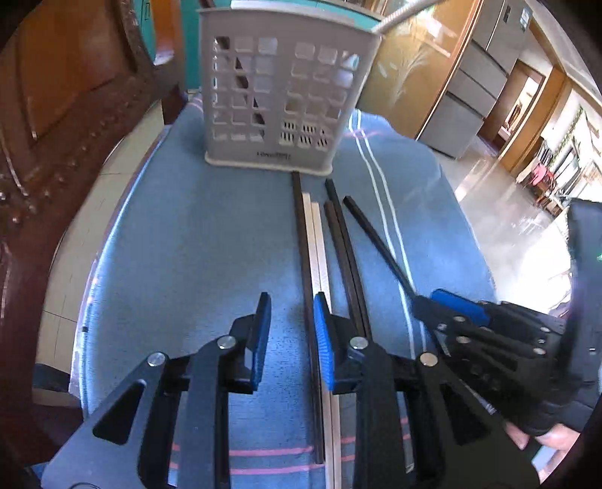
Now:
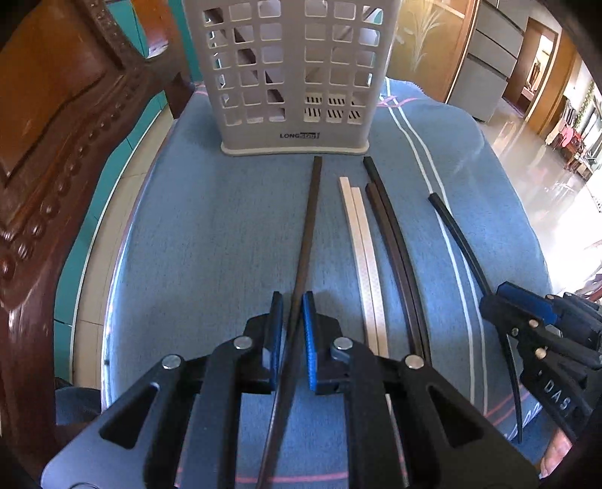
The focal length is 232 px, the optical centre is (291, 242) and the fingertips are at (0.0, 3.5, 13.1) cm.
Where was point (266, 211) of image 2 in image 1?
[238, 217]
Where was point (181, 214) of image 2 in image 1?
[165, 211]
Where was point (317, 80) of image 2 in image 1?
[295, 110]
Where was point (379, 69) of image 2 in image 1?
[348, 106]
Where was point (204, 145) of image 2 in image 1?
[190, 152]
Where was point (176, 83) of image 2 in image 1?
[173, 92]
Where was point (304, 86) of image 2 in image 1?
[284, 114]
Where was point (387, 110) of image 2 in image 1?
[354, 140]
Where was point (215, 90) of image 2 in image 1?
[210, 106]
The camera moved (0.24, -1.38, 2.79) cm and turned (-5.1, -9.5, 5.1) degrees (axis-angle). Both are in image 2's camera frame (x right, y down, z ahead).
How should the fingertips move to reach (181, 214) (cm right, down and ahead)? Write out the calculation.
Same point in image 1: (165, 211)
Lens distortion: too large to triangulate
Depth by eye ≈ 15.0 cm
Right of the camera ≈ -7.8 cm
Down from the camera ≈ -2.0 cm
From the fingertips = (right, down, depth) - fingertips = (-7.8, -2.0, 15.0) - (0.0, 3.5, 13.1) = (-7.8, -5.5, 1.9) cm
Between the fingers? no
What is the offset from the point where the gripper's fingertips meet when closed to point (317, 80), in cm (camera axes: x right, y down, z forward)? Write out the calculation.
Same point in image 1: (295, 110)
Lens distortion: too large to triangulate
Depth by eye ≈ 13.2 cm
Right of the camera ≈ 1.9 cm
Down from the camera ≈ -11.3 cm
From the fingertips = (right, down, depth) - fingertips = (1.9, -11.3, 13.2) - (0.0, 3.5, 13.1) = (1.9, -14.8, 0.1) cm
Between the fingers? no
